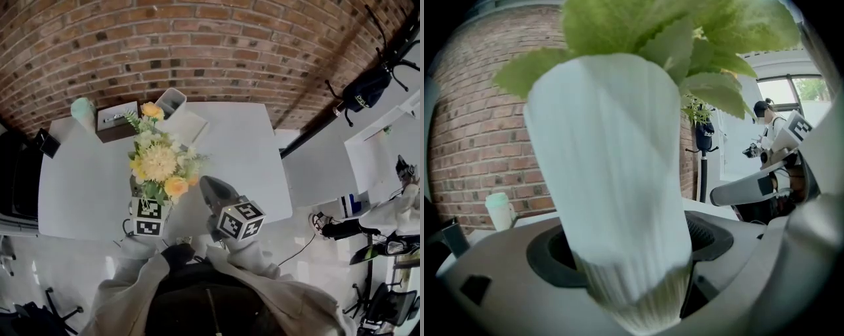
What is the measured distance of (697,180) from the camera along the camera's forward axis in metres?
1.149

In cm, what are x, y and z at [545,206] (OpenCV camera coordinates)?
(-39.8, 17.8, 34.9)

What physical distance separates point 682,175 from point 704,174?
25.7cm

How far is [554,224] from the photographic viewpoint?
0.784 ft

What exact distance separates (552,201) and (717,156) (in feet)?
4.365

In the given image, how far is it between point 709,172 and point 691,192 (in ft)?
1.048

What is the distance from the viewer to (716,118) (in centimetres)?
77.4

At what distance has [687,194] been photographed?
3.374 feet

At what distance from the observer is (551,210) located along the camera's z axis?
35.8 centimetres

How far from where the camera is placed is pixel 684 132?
0.959 metres

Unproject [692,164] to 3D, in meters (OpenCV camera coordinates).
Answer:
(0.688, -0.038, 1.074)

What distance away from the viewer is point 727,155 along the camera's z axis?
1328 mm

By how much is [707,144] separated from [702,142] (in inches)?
1.83

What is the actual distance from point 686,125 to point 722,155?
1.908 feet

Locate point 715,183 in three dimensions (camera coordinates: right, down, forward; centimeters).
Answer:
(85.6, 17.1, 88.0)

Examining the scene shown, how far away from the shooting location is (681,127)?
92.1 centimetres

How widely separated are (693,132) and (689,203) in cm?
95.8

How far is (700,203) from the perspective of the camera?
504mm
